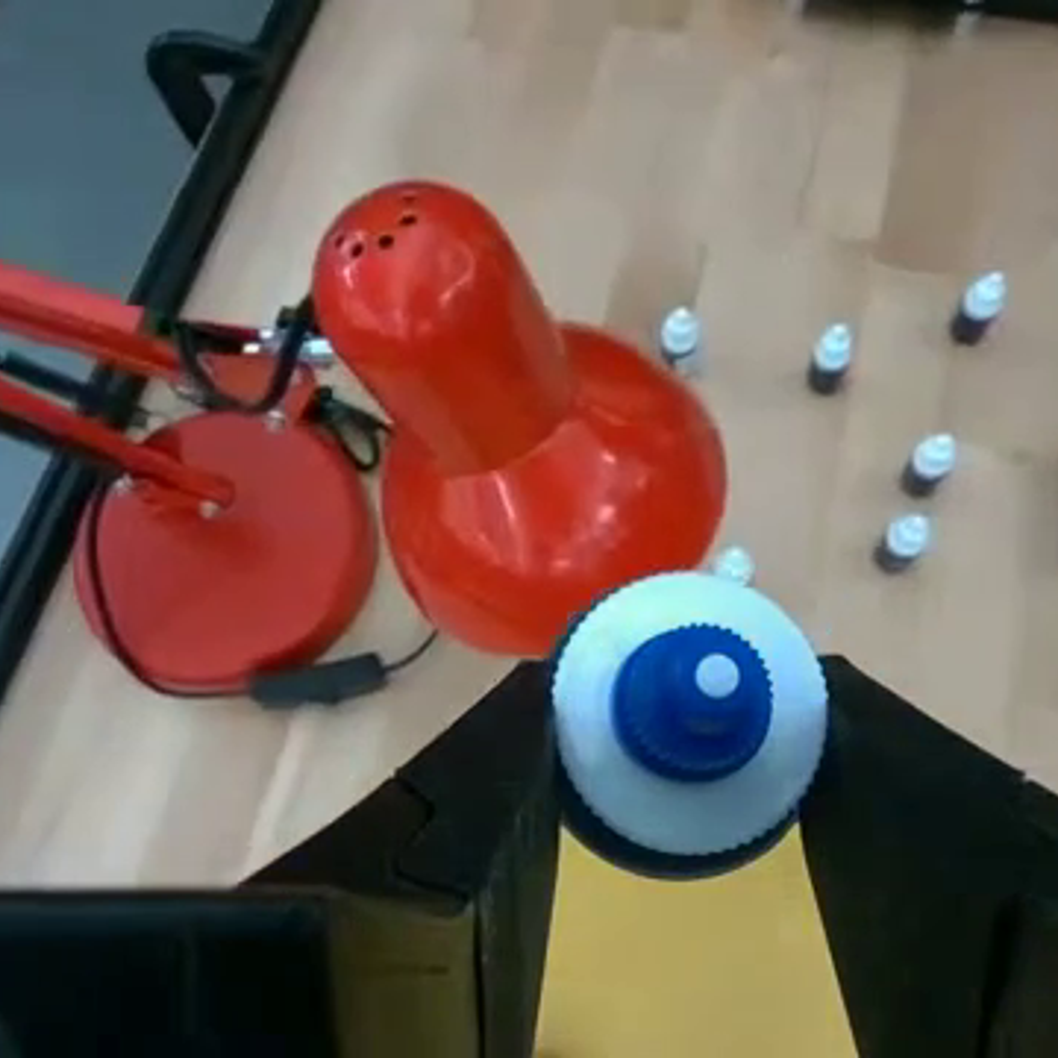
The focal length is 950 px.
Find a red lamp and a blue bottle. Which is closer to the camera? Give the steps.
Red lamp: pixel (504, 442), depth ≈ 26.9 cm
Blue bottle: pixel (686, 715), depth ≈ 8.5 cm
Depths: 8.5 < 26.9
Closer to the camera: blue bottle
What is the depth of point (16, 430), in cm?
37.6
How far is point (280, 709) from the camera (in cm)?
46.0
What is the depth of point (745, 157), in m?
0.571
